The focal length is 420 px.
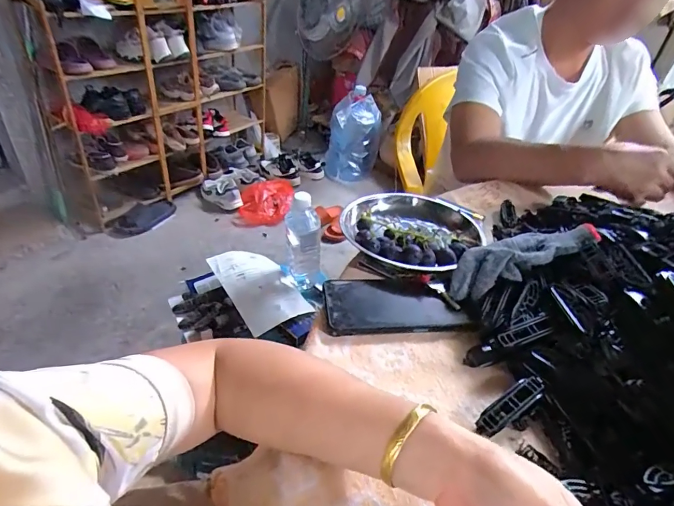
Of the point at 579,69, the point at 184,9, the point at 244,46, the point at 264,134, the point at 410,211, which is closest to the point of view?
the point at 410,211

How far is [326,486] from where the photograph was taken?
30.5 centimetres

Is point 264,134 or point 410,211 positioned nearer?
point 410,211

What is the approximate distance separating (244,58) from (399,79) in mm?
993

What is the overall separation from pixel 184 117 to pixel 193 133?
0.329 ft

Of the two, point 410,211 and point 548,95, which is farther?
point 548,95

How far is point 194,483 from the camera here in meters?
0.458

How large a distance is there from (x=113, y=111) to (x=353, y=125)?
120.4 cm

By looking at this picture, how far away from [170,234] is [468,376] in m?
1.784

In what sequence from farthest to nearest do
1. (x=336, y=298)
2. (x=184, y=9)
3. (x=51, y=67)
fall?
(x=184, y=9)
(x=51, y=67)
(x=336, y=298)

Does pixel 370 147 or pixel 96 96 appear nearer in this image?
pixel 96 96

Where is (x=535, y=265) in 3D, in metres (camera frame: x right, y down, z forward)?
(0.223, 0.014, 0.469)

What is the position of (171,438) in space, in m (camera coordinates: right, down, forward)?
(-0.114, 0.127, 0.285)

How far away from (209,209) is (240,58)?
882mm

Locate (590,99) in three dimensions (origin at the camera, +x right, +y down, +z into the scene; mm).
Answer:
(594, -360, 975)

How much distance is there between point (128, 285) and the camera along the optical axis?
5.317ft

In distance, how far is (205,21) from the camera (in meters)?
2.060

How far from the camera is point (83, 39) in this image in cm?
163.4

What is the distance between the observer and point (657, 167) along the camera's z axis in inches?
24.80

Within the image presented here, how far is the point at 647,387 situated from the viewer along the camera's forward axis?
332mm

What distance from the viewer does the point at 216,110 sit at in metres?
2.308

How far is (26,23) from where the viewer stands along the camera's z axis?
155.4 centimetres

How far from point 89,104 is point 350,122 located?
4.150ft
